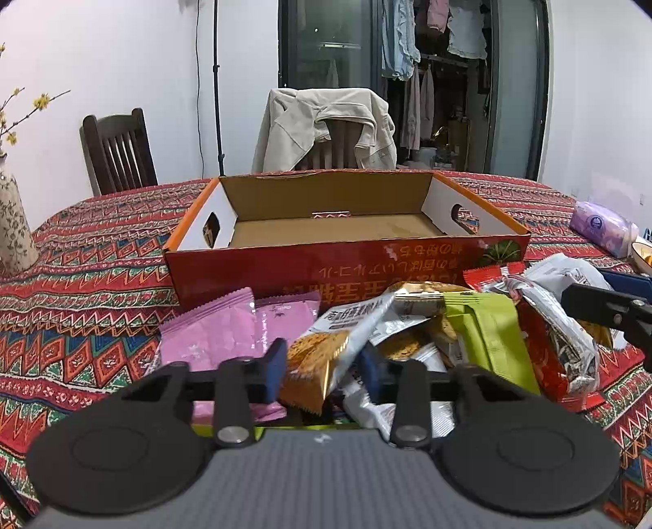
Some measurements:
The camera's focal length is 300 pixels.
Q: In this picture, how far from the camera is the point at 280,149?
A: The point at 280,149 sits about 1.12 m away.
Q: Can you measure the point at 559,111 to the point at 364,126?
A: 2.22 m or so.
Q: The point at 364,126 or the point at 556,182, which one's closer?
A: Going with the point at 364,126.
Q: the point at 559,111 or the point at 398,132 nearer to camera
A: The point at 559,111 is in front.
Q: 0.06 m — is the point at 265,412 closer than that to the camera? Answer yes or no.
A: no
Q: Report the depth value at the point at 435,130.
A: 3.31 m.
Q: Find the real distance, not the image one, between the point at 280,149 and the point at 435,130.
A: About 2.97 m apart.
